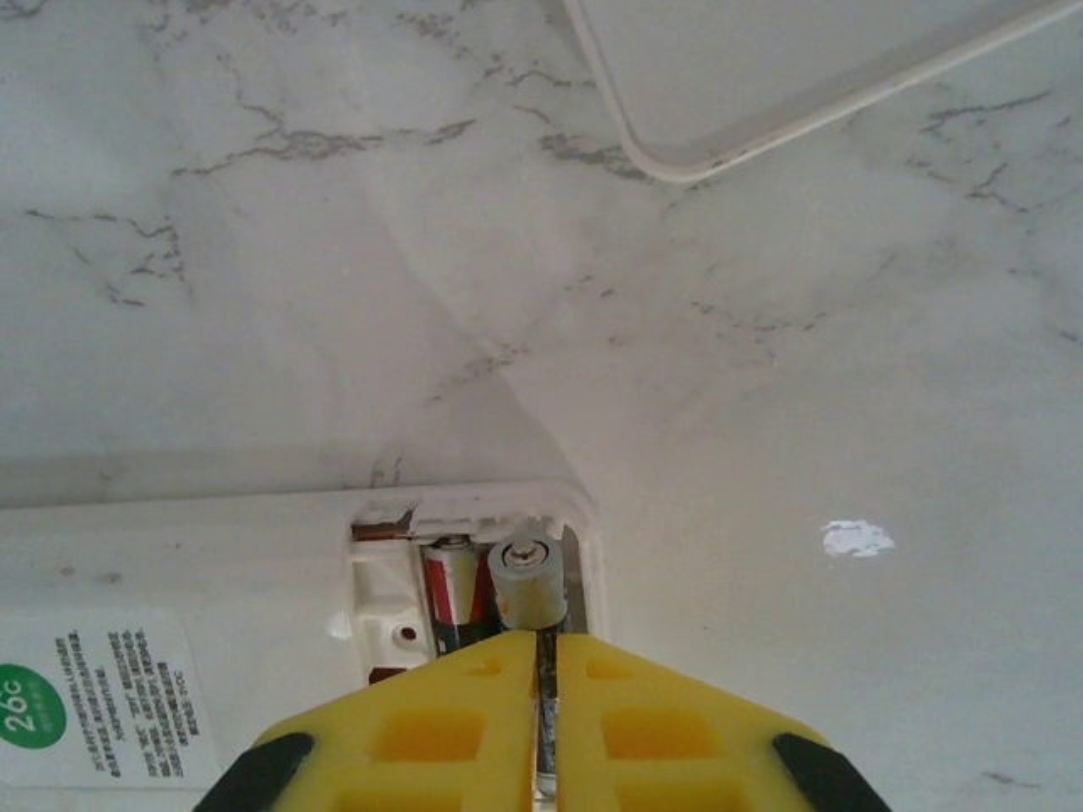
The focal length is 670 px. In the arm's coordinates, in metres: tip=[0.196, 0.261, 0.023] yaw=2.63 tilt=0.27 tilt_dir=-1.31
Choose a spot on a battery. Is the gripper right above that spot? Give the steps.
Battery: pixel (528, 584)
Going straight down, the gripper lands at: (557, 632)
Error right in the image ≈ -0.002 m
Error up in the image ≈ 0.014 m
Image right, in the arm's axes = (cos(yaw), sin(yaw)) = (cos(2.63), sin(2.63)) = (-0.872, 0.490)
Image up, in the arm's axes = (-sin(yaw), cos(yaw)) = (-0.490, -0.872)
Move = error right × image right + error up × image up = -0.002 × (-0.872, 0.490) + 0.014 × (-0.490, -0.872) = (-0.005, -0.013) m
Goal = tip + move = (0.196, 0.261) + (-0.005, -0.013) = (0.191, 0.248) m
Length of the move = √((-0.005)² + (-0.013)²) = 0.014 m
Lined up (within 0.02 m)? 0.014 < 0.02, so yes
